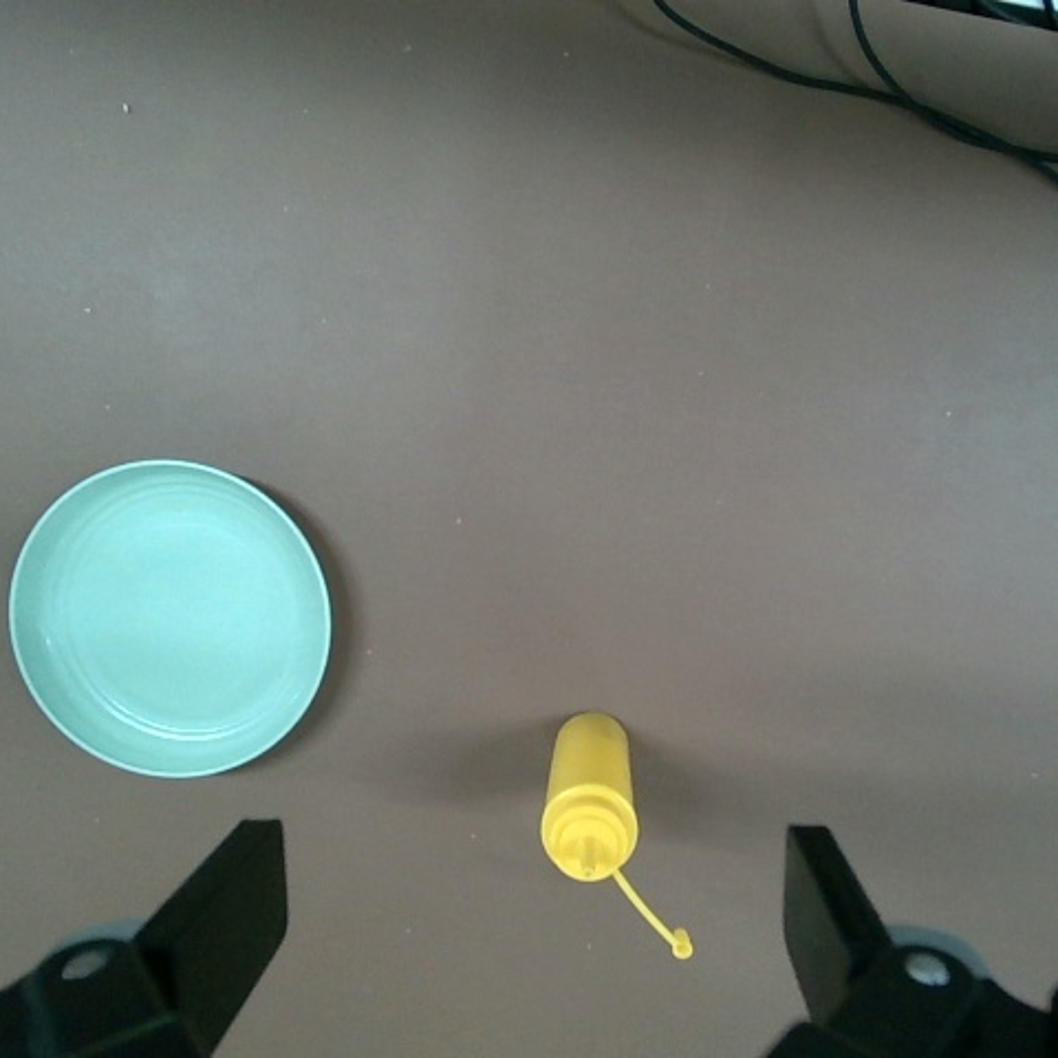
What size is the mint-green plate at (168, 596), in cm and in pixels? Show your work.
Actual size: about 19.7 cm
Edge pixels: (9, 619), (329, 619)
Apparent size = 329 - 9 = 320 px
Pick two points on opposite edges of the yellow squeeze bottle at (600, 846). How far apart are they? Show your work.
Actual size: about 4.3 cm
Edge pixels: (553, 861), (637, 835)
Apparent size = sqrt((637 - 553)^2 + (861 - 835)^2) = 88 px
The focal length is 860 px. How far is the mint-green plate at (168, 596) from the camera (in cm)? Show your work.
Distance from the camera = focal length * actual size / apparent size = 860 * 19.7 / 320 = 52.9 cm
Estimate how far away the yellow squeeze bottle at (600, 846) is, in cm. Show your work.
Distance from the camera = focal length * actual size / apparent size = 860 * 4.3 / 88 = 42.0 cm
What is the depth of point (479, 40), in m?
0.519
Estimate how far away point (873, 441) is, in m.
0.538
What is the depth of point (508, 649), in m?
0.549
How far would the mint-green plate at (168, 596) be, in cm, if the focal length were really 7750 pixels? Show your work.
Distance from the camera = focal length * actual size / apparent size = 7750 * 19.7 / 320 = 477.1 cm
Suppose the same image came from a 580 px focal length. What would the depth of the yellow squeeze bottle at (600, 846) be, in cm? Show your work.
Distance from the camera = focal length * actual size / apparent size = 580 * 4.3 / 88 = 28.3 cm
